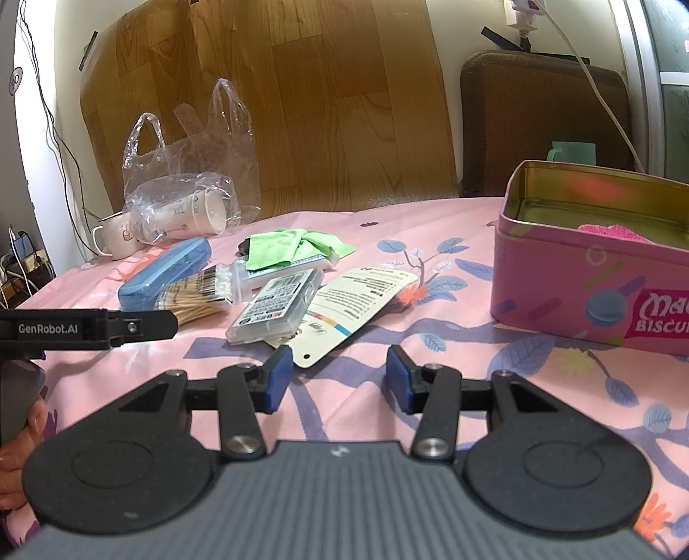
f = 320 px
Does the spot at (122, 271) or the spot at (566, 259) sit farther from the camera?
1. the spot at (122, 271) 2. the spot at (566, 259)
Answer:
1.
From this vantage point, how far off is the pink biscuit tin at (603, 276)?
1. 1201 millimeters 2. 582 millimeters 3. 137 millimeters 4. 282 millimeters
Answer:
3.
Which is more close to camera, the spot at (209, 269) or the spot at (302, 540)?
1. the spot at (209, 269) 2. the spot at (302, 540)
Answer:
2.
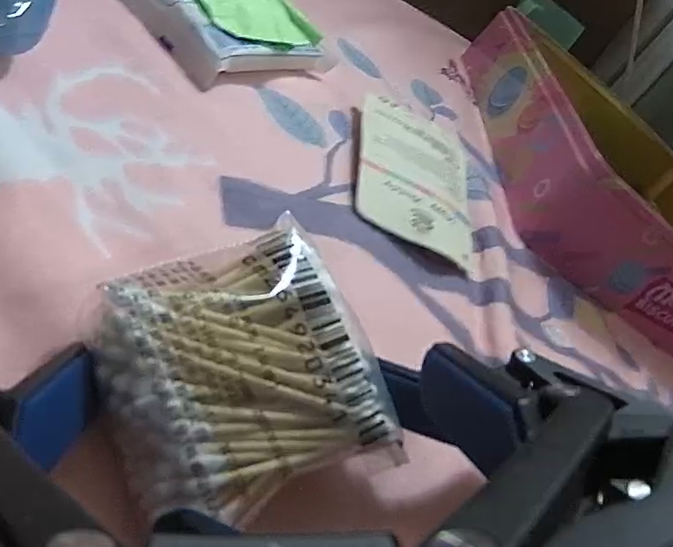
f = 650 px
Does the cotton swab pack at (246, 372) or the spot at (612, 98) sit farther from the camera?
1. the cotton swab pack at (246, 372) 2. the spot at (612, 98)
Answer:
2.
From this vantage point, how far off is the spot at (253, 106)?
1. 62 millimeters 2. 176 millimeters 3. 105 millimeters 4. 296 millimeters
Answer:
4.
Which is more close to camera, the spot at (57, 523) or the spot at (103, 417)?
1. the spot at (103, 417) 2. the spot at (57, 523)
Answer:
2.
